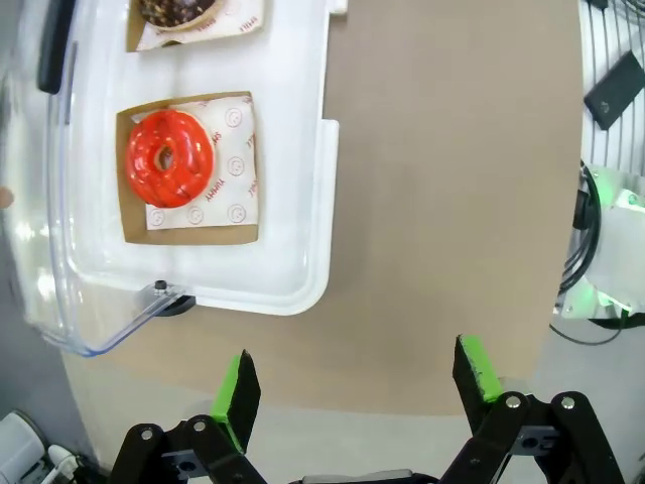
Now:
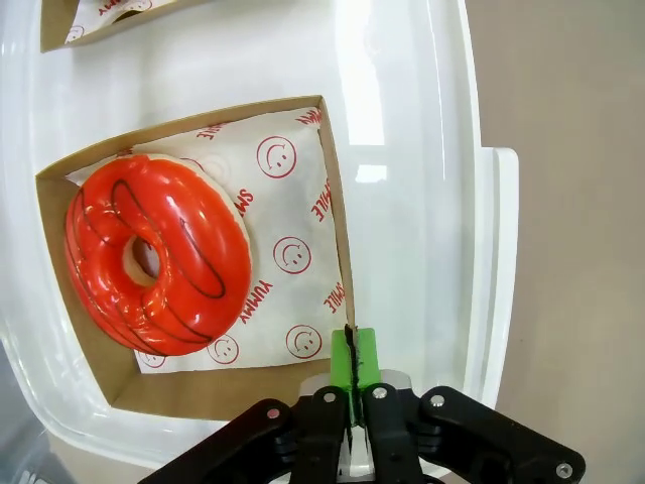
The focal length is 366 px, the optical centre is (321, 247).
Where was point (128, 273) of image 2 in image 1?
[155, 164]
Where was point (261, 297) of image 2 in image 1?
[218, 188]
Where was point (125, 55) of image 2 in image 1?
[167, 61]
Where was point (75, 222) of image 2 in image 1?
[135, 136]
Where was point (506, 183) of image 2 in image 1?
[333, 134]
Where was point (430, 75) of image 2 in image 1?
[311, 83]
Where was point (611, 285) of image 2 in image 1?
[429, 210]
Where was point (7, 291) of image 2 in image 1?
[72, 182]
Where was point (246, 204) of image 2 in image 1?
[217, 139]
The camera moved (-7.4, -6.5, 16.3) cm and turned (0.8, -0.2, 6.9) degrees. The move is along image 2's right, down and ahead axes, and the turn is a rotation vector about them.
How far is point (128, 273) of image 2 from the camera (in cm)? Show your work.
Same point in image 1: (155, 164)
Lens distortion: too large to triangulate
Depth ≈ 14.4 cm
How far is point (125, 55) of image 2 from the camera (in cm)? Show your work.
Same point in image 1: (167, 61)
Lens distortion: too large to triangulate
Depth ≈ 14.5 cm
